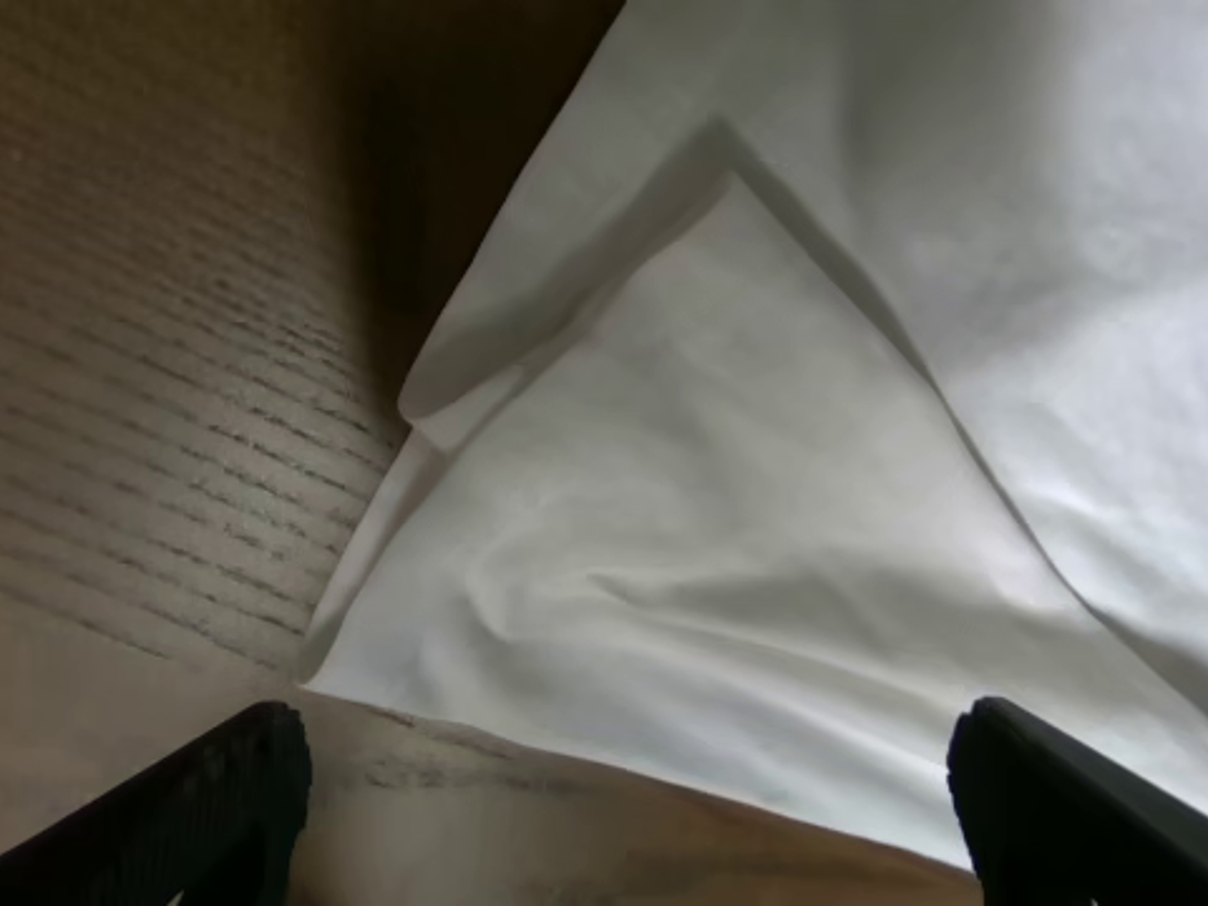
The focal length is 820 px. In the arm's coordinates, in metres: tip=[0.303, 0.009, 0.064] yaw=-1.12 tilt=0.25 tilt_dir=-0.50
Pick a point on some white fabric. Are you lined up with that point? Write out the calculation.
White fabric: at (1060, 212)
Going straight down, the gripper lands at: (553, 505)
Gap right in the image ~ 0.105 m
Gap up in the image ~ 0.058 m
Image right, in the arm's axes = (cos(yaw), sin(yaw)) = (cos(-1.12), sin(-1.12)) = (0.436, -0.900)
Image up, in the arm's axes = (-sin(yaw), cos(yaw)) = (0.900, 0.436)
Move = gap right * image right + gap up * image up = 0.105 * (0.436, -0.900) + 0.058 * (0.900, 0.436) = (0.098, -0.069) m
Target = tip + move = (0.303, 0.009) + (0.098, -0.069) = (0.401, -0.060) m
Distance to move = sqrt(0.098**2 + (-0.069)**2) = 0.120 m
Lined up (within 0.02 m)? 0.120 >= 0.02, so no
